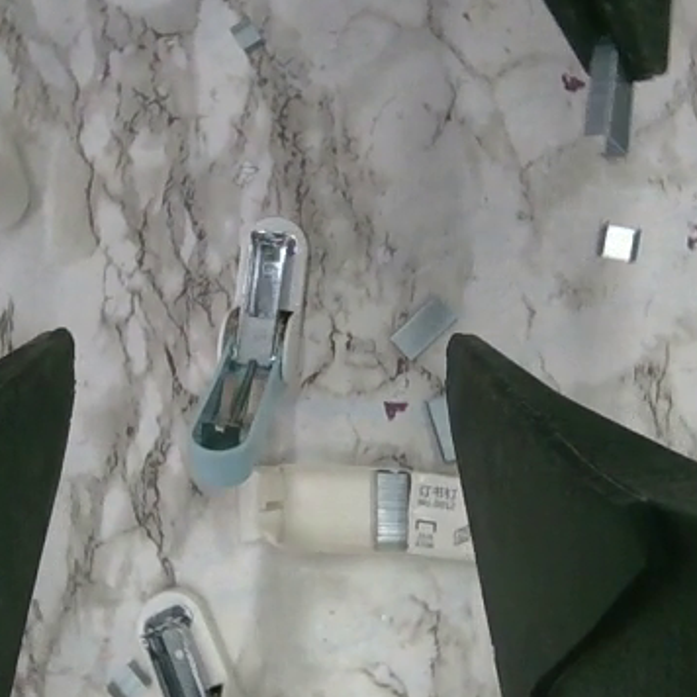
how far sideways is the small white oblong box @ (x=621, y=241) from the tool tip
I need it in centimetres. Answer in a sentence. It comes to 13.6cm right.
Would a 20cm advance of the TCP along its approach vector fall short of the small white oblong box @ (x=621, y=241)? Return a boolean. False
